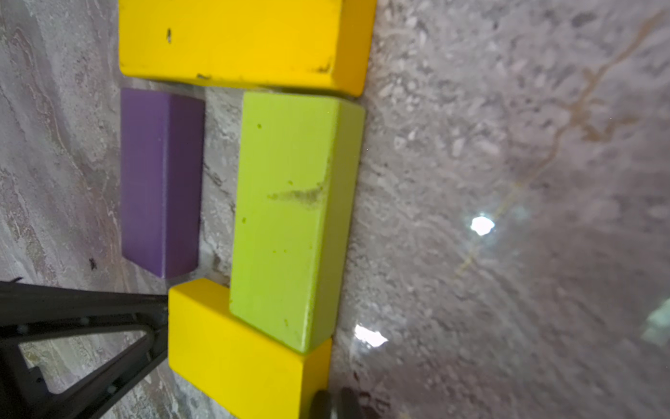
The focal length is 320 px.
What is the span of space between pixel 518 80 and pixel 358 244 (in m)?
0.050

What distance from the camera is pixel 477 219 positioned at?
7.3cm

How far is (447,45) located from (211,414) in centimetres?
15.0

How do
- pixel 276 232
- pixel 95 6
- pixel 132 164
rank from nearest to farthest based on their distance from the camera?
pixel 276 232 → pixel 132 164 → pixel 95 6

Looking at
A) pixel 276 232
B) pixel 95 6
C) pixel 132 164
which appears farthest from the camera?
pixel 95 6

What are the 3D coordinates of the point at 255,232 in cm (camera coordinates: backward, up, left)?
(-8.8, -0.6, 2.2)

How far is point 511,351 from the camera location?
0.234 ft

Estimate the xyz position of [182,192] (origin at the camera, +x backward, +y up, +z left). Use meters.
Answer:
(-0.115, 0.006, 0.054)

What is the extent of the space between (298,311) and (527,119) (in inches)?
2.57

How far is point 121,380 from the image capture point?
11.6cm

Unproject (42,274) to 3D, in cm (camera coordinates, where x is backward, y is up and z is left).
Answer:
(-22.1, -4.3, 20.4)

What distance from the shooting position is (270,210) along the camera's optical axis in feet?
0.278

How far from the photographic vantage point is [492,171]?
0.233ft

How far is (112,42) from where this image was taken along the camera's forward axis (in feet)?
0.477

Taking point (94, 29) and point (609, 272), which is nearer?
point (609, 272)

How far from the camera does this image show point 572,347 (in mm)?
66

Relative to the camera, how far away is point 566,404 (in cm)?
6.7

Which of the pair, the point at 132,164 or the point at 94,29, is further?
the point at 94,29

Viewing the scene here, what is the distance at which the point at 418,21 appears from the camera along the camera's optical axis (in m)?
0.076

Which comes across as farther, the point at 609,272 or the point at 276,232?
the point at 276,232

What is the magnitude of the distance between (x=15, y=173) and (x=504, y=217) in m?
0.307

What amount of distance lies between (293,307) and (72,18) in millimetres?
181

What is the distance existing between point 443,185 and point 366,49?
0.118 feet
